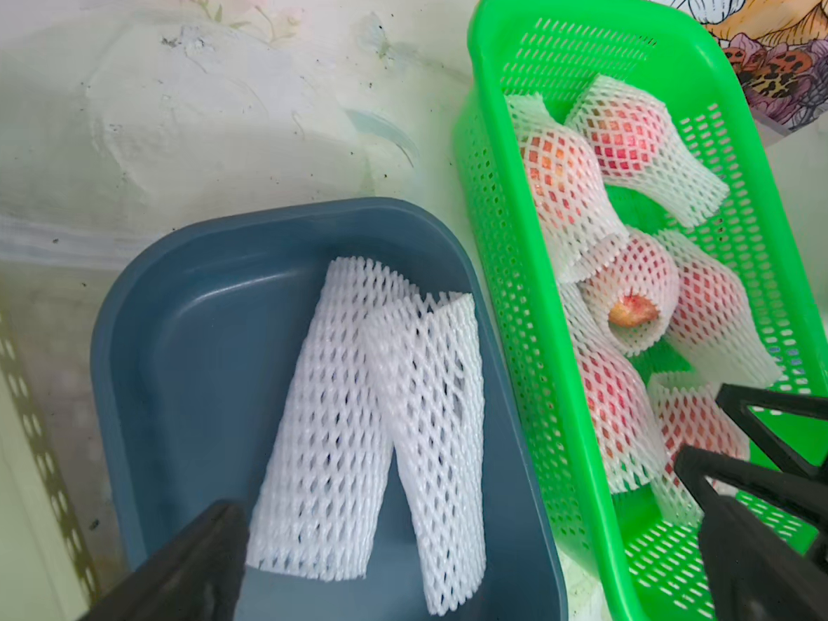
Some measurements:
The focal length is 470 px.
Q1. If the robot shifts sideways to the camera's left, does it go toward or away from the smooth blue tub @ (207, 311)? Answer in JSON.
A1. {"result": "toward"}

Q2. Is the strip of image to the left of the green basket @ (552, 33) wider than the strip to its right? Answer in JSON.
A2. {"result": "yes"}

